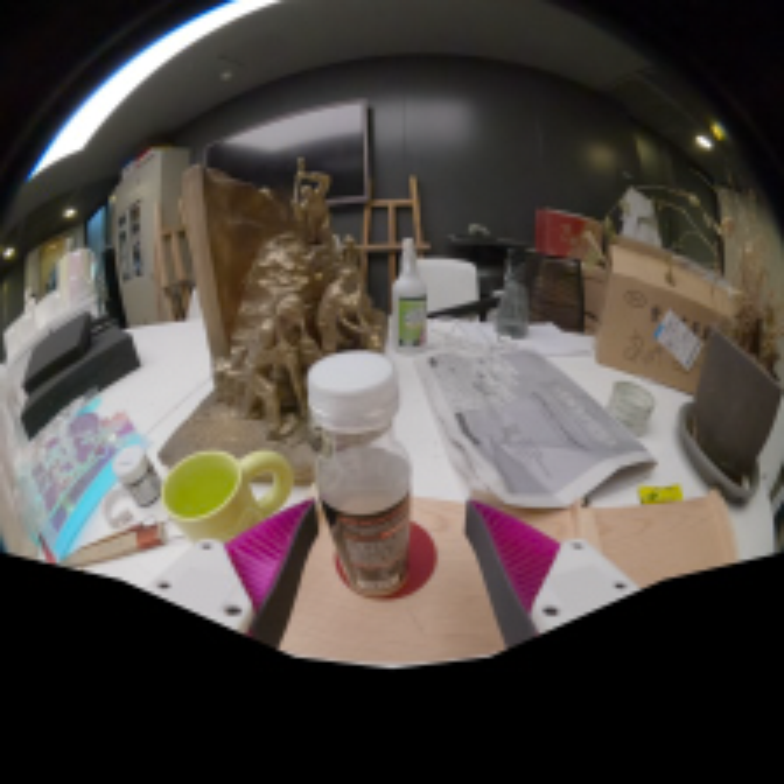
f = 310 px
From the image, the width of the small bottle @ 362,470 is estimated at 5 cm.
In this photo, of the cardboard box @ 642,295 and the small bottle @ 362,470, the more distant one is the cardboard box.
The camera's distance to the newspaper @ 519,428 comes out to 38 cm.
